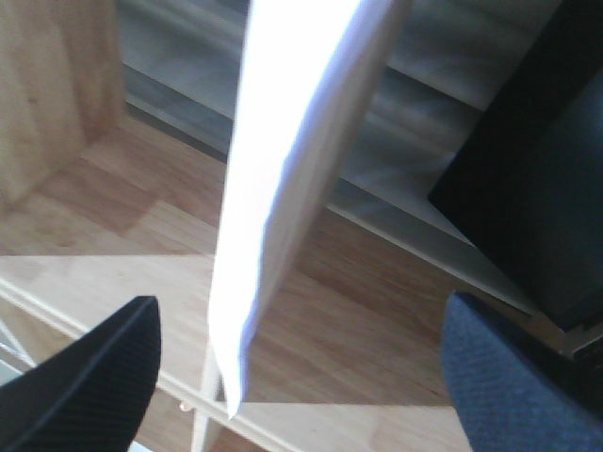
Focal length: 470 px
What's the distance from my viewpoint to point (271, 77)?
12.8 centimeters.

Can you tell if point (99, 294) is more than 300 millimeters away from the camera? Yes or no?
yes

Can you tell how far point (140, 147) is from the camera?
Point (140, 147) sits about 67.6 centimeters away.

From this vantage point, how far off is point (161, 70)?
Roughly 74.5 centimeters from the viewpoint.

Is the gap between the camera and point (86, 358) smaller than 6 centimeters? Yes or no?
no

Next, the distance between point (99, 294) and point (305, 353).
It's about 24.6 centimeters.

